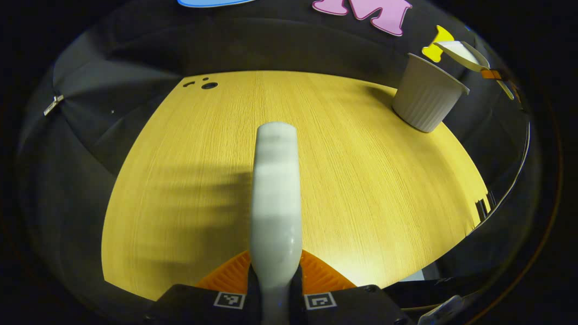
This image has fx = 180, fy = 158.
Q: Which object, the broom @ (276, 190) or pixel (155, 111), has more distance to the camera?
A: pixel (155, 111)
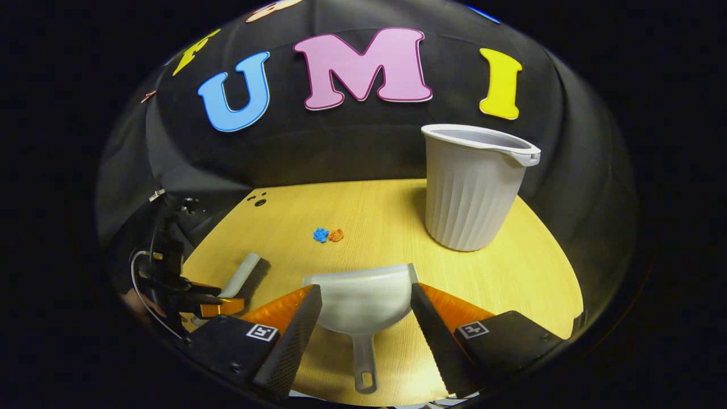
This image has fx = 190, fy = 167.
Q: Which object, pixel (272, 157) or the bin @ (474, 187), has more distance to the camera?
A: pixel (272, 157)
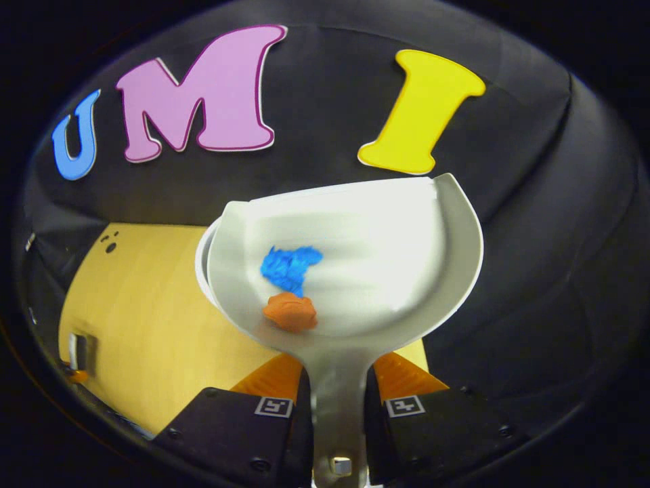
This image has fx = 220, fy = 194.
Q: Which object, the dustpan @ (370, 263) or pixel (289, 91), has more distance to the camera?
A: pixel (289, 91)
